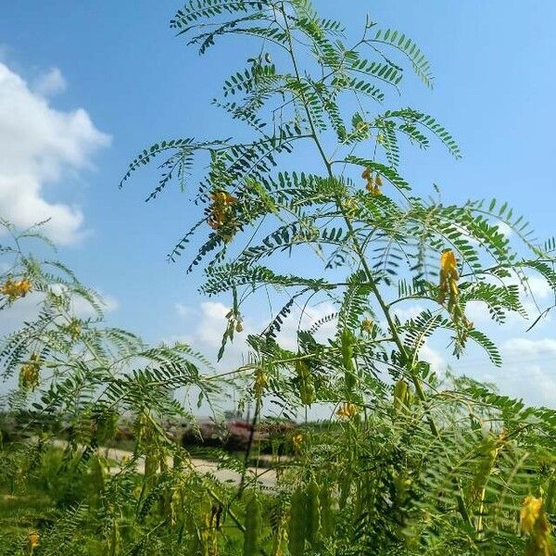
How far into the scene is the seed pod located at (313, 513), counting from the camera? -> 104.4 cm
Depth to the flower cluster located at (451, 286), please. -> 94.8 cm
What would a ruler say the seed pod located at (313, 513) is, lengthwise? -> 6.3 cm
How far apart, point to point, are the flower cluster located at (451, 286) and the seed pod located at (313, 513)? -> 26.2 cm
